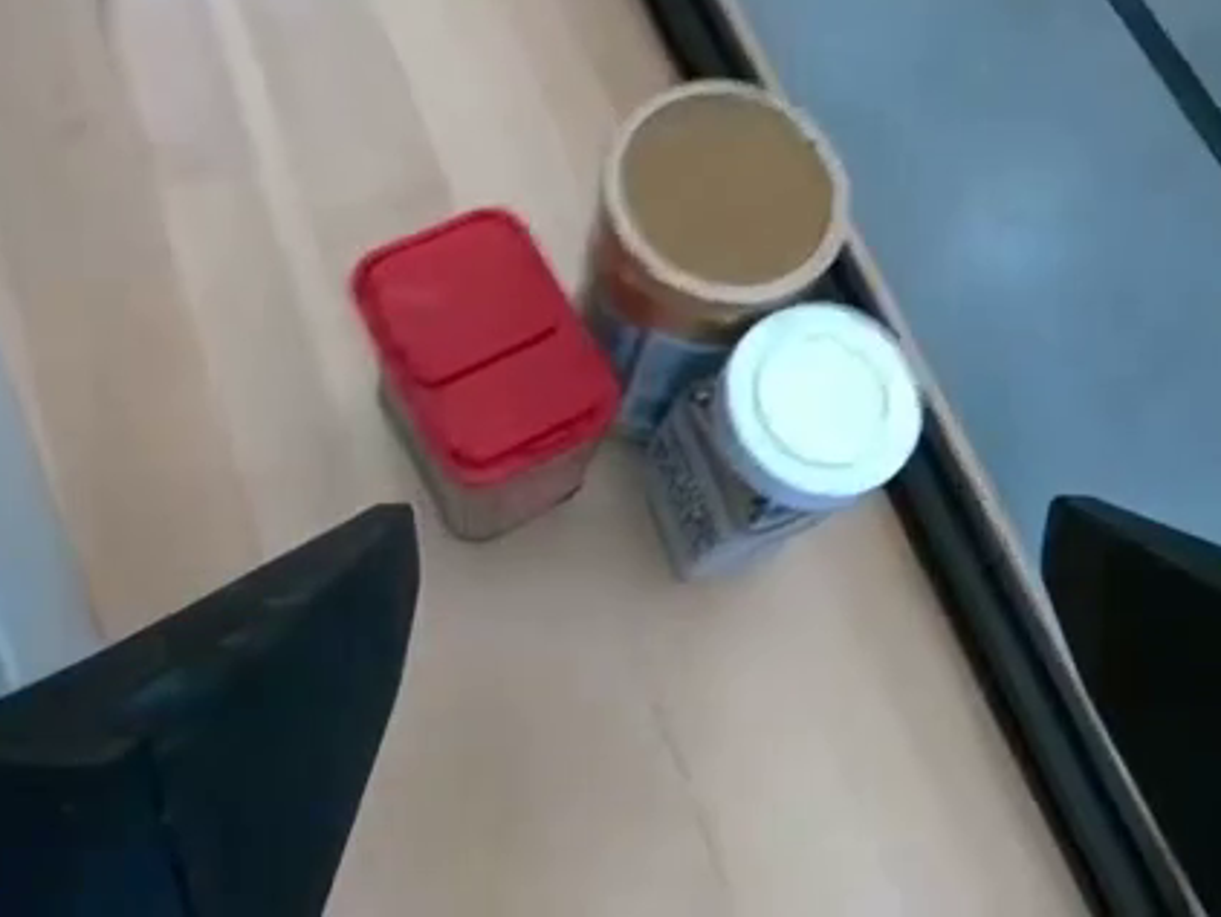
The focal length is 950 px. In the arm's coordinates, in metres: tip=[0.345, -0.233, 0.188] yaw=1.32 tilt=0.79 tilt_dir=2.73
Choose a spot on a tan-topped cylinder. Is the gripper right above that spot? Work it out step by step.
Tan-topped cylinder: pixel (721, 232)
Spot straight below the gripper: (568, 715)
Gap right in the picture ≈ 0.022 m
Gap up in the picture ≈ 0.093 m
Picture right, in the arm's axes = (cos(yaw), sin(yaw)) = (cos(1.32), sin(1.32)) = (0.248, 0.969)
Picture up, in the arm's axes = (-sin(yaw), cos(yaw)) = (-0.969, 0.248)
Move = gap right × picture right + gap up × picture up = 0.022 × (0.248, 0.969) + 0.093 × (-0.969, 0.248) = (-0.085, 0.044) m
New position = tip + move = (0.345, -0.233) + (-0.085, 0.044) = (0.260, -0.189) m
Distance to move = √((-0.085)² + 0.044²) = 0.096 m
Lined up (within 0.02 m)? 0.096 ≥ 0.02, so no
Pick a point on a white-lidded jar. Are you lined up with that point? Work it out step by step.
White-lidded jar: pixel (785, 438)
Spot straight below the gripper: (568, 715)
Gap right in the picture ≈ 0.034 m
Gap up in the picture ≈ 0.046 m
Picture right, in the arm's axes = (cos(yaw), sin(yaw)) = (cos(1.32), sin(1.32)) = (0.248, 0.969)
Picture up, in the arm's axes = (-sin(yaw), cos(yaw)) = (-0.969, 0.248)
Move = gap right × picture right + gap up × picture up = 0.034 × (0.248, 0.969) + 0.046 × (-0.969, 0.248) = (-0.036, 0.044) m
New position = tip + move = (0.345, -0.233) + (-0.036, 0.044) = (0.309, -0.189) m
Distance to move = √((-0.036)² + 0.044²) = 0.057 m
Lined up (within 0.02 m)? 0.057 ≥ 0.02, so no
